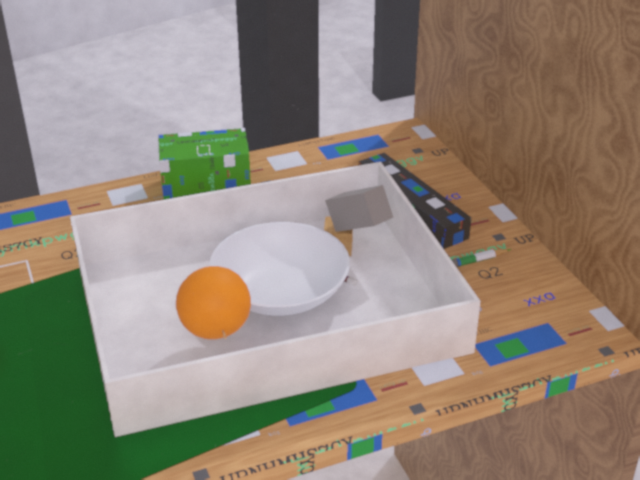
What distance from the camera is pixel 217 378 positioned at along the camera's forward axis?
100.3 cm

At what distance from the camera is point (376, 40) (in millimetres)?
3141

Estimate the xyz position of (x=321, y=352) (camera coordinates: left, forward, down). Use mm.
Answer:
(-2, 1028, 117)

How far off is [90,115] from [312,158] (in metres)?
1.89

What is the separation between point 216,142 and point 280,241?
7.74 inches

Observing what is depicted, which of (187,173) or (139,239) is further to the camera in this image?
(187,173)

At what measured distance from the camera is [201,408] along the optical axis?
1.02 metres

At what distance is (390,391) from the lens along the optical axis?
3.468ft

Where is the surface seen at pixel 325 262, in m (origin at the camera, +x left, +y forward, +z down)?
(-0.007, 1.204, 0.027)

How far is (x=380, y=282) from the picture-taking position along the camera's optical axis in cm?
120.1

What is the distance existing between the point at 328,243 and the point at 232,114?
6.638 ft

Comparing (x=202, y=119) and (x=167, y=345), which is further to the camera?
(x=202, y=119)

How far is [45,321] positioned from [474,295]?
49.5 centimetres

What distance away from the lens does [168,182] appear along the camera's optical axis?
132.3 cm

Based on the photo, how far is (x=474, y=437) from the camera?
1614 mm

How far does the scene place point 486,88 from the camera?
1.32 metres

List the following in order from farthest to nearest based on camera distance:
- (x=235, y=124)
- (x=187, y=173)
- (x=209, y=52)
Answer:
(x=209, y=52)
(x=235, y=124)
(x=187, y=173)

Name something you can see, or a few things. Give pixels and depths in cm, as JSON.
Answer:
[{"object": "box", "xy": [203, 162], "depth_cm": 131.3}, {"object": "pencil", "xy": [478, 257], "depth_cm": 123.5}]
